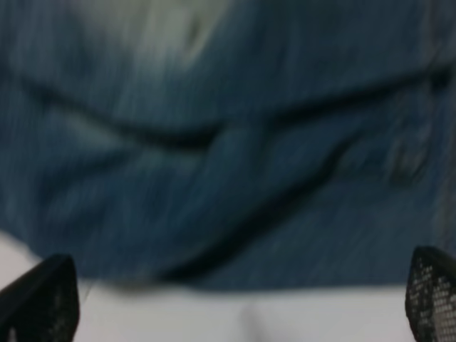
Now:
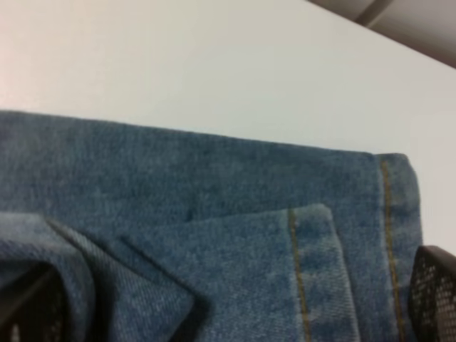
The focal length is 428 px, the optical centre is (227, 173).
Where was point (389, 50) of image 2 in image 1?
out of view
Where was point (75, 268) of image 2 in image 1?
on the gripper
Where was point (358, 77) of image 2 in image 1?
out of view
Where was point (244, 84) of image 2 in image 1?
out of view
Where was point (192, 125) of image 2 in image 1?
out of view
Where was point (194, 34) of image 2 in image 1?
out of view
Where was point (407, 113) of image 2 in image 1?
out of view
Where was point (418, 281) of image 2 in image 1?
on the gripper
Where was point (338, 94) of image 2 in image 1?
out of view
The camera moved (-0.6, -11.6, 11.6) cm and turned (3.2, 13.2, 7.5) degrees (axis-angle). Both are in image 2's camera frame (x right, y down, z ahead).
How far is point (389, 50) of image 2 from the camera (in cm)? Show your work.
Same point in image 1: out of view, so can't triangulate
Depth ≈ 18.4 cm
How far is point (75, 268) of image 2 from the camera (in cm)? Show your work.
Same point in image 1: it moves with the camera, so can't triangulate
Depth ≈ 10.8 cm
